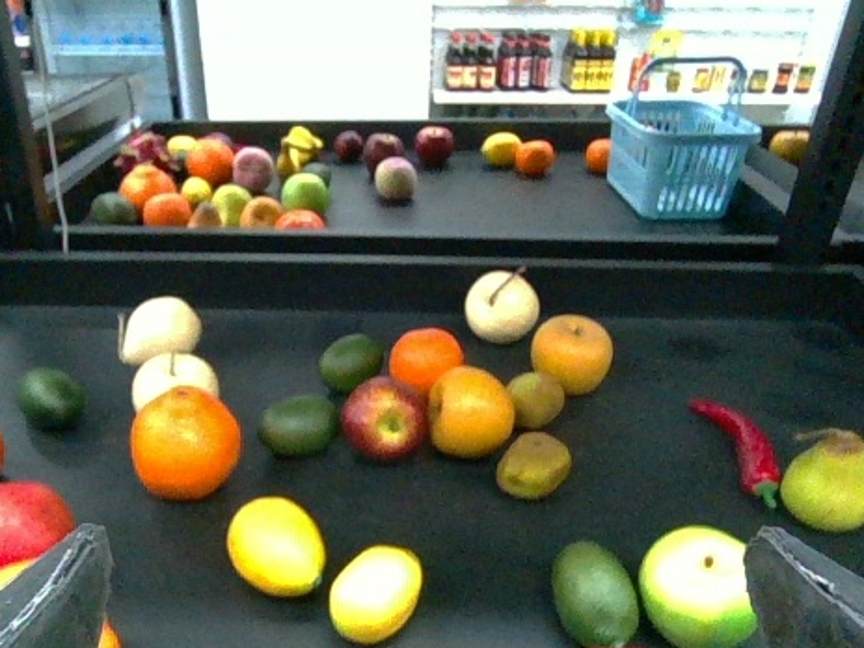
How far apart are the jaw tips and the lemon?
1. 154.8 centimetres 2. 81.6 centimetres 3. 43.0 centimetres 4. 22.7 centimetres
3.

